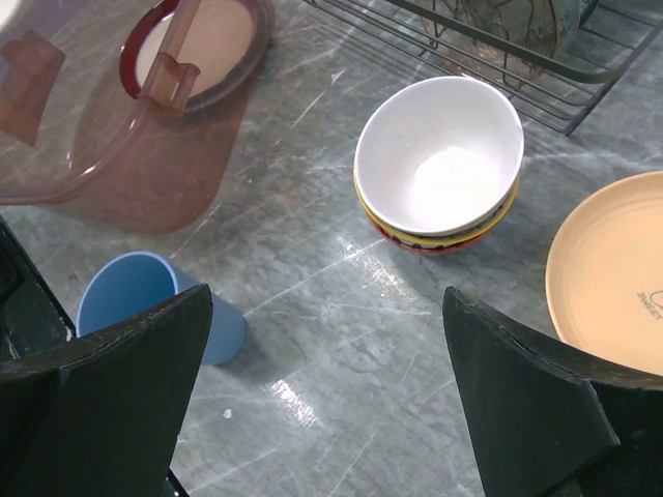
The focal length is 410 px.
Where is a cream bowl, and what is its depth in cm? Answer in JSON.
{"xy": [438, 155], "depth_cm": 33.1}
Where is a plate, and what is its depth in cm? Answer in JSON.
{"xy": [604, 271], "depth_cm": 32.7}
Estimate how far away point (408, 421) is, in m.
0.336
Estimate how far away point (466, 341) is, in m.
0.122
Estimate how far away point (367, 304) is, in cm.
37.8
